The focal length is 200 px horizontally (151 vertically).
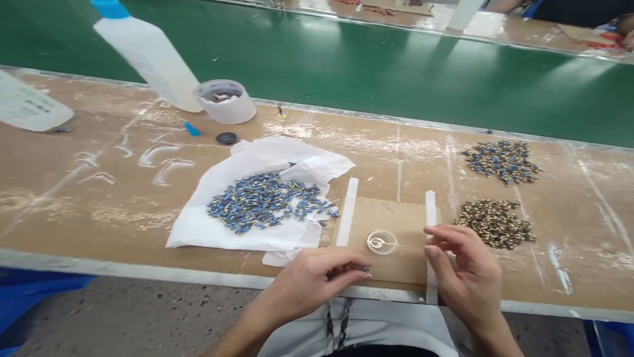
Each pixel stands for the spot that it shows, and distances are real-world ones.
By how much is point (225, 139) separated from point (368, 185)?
272 mm

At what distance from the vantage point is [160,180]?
0.348 meters

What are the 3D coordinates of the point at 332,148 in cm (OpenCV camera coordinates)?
(3.2, -7.3, 36.8)

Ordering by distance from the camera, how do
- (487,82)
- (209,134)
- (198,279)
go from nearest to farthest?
1. (198,279)
2. (209,134)
3. (487,82)

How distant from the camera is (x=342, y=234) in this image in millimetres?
277

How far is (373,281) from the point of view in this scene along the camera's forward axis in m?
0.244

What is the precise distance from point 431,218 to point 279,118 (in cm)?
37.4

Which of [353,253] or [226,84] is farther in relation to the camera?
[226,84]

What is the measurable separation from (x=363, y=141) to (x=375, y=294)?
0.324 m

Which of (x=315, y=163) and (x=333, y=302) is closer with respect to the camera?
(x=315, y=163)

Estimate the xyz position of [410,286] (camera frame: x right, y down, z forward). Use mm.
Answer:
(124, 189, 236)

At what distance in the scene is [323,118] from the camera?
41.4 centimetres

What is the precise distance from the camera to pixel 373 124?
1.321 feet

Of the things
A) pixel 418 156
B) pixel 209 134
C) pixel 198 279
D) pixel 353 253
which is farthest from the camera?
pixel 209 134

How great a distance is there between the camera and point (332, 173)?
29.0 cm

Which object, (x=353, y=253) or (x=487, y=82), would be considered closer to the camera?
(x=353, y=253)

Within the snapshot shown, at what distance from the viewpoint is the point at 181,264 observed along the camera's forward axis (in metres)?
0.280

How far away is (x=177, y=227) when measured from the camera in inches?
11.10

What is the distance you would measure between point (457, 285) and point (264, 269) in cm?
22.8

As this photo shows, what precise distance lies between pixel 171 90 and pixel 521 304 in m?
0.667

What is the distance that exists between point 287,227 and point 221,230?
0.086 metres

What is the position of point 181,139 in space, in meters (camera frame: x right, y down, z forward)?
(-0.231, -0.090, 0.393)

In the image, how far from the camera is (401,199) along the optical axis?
0.304 metres
